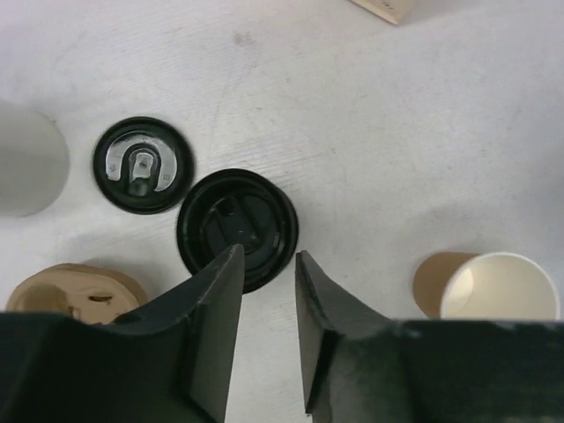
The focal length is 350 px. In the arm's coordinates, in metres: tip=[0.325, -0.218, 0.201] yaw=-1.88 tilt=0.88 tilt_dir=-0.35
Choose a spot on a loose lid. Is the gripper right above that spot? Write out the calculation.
Loose lid: at (143, 164)
Where the gripper would land: (267, 237)
Offset right in the picture ≈ -0.118 m
Offset up in the picture ≈ 0.063 m
Picture right, in the arm's axes = (cos(yaw), sin(yaw)) = (cos(-1.88), sin(-1.88)) = (-0.304, -0.953)
Picture up, in the arm's axes = (-sin(yaw), cos(yaw)) = (0.953, -0.304)
Move = offset right × picture right + offset up × picture up = -0.118 × (-0.304, -0.953) + 0.063 × (0.953, -0.304) = (0.096, 0.093) m
Goal = tip + move = (0.325, -0.218) + (0.096, 0.093) = (0.421, -0.125) m
Length of the move = √(0.096² + 0.093²) = 0.134 m
Lined up (within 0.02 m)? 0.134 ≥ 0.02, so no
